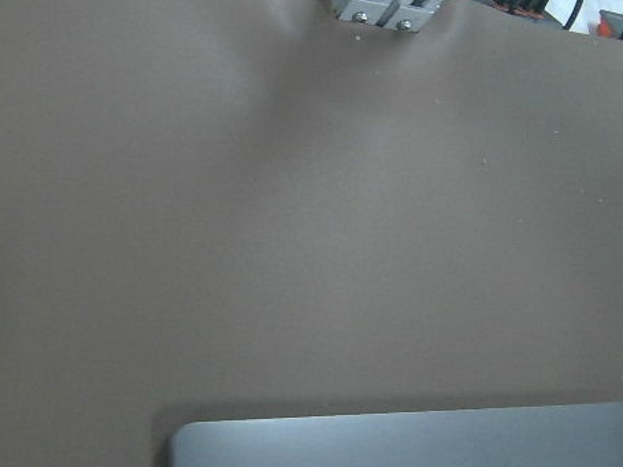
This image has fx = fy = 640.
Depth comparison between the spot at (349,443) and the spot at (229,47): which is farther?
spot at (229,47)

Which is further off, the spot at (440,228) or the spot at (10,10)?
spot at (440,228)

Distance of the spot at (10,10) relative to the spot at (303,327)? In inches, please. Digits only.
9.0

What distance is the spot at (303,327) from the camera at? In inches, please. Digits only.
13.4

Tell me how far into the scene the spot at (248,389) sits, measured from the camera. In inches, please. Digits only.
12.6

